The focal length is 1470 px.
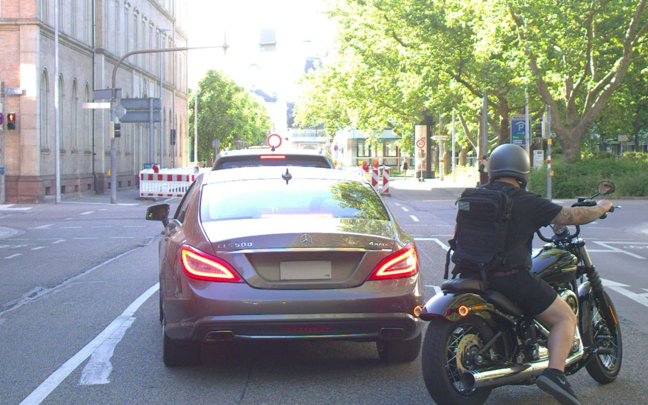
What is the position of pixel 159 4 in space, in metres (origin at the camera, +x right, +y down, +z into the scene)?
(-8.52, -10.22, 76.07)

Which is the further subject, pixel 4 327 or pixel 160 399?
pixel 4 327

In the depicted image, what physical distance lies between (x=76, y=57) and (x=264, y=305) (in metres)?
45.0

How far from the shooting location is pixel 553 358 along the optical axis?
28.8 ft

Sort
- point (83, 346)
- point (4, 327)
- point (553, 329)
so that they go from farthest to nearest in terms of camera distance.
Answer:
point (4, 327)
point (83, 346)
point (553, 329)

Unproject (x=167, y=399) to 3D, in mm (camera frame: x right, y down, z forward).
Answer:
(-986, 1231, 9266)

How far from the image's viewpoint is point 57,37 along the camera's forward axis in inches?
1954

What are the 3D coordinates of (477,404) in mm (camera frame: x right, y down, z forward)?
(899, 1173, 8593)

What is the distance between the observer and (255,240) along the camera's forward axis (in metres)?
9.72

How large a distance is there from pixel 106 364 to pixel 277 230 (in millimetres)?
2012

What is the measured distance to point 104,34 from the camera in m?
59.9

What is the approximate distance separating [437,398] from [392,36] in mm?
68176

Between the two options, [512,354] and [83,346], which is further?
[83,346]

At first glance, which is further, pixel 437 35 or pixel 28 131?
pixel 437 35

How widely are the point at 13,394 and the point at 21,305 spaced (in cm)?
615

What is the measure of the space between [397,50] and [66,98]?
2910 centimetres

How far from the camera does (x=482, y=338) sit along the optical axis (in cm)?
876

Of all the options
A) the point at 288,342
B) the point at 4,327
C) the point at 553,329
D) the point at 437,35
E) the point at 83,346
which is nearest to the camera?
the point at 553,329

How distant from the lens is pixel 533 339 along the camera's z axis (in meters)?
8.75

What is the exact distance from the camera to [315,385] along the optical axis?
9.77m

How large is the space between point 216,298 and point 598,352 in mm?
2485

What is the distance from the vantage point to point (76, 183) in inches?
2100

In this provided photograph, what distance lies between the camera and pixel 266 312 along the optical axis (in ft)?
31.4
